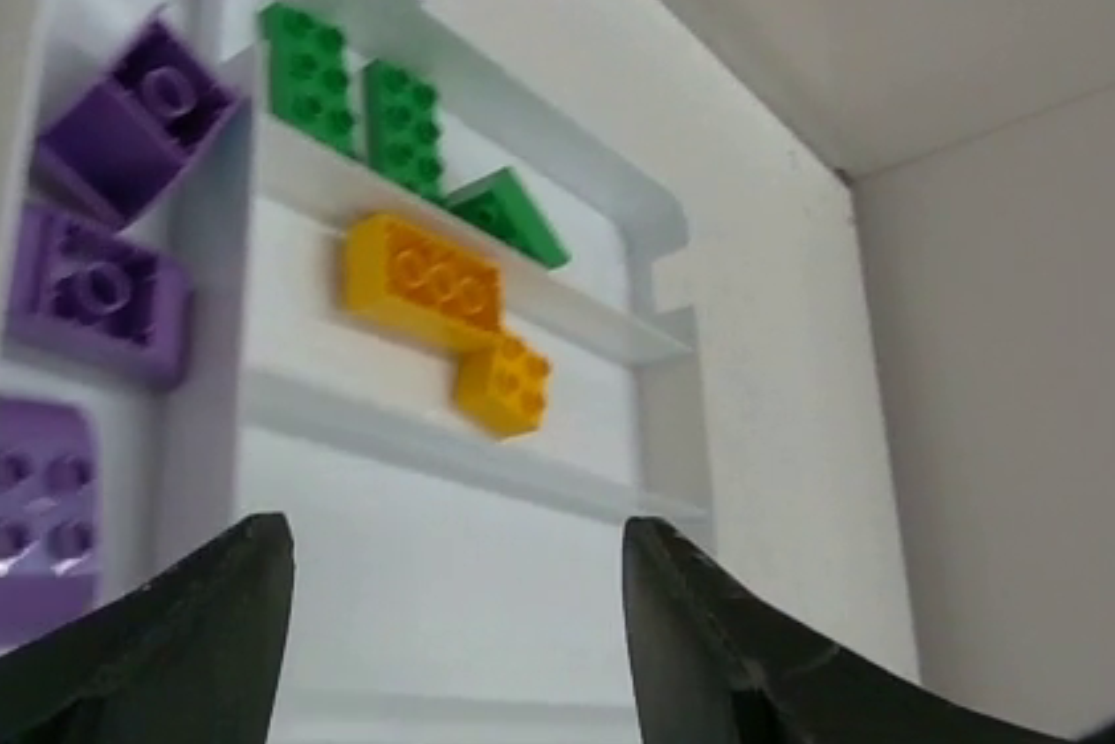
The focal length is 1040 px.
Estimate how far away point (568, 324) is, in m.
0.46
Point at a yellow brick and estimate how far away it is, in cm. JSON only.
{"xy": [419, 284], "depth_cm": 36.1}
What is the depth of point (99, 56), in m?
0.31
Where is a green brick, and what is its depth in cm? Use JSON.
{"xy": [403, 131], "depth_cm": 39.5}
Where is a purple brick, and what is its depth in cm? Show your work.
Pixel: (96, 297)
Endpoints: (81, 359), (121, 239)
Size in pixels = sqrt((121 - 81)^2 + (359 - 239)^2) = 126 px
Physical size: about 3.4 cm
Depth = focal length * physical size / size in pixels = 1040 * 3.4 / 126 = 28.1 cm
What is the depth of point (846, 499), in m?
0.69
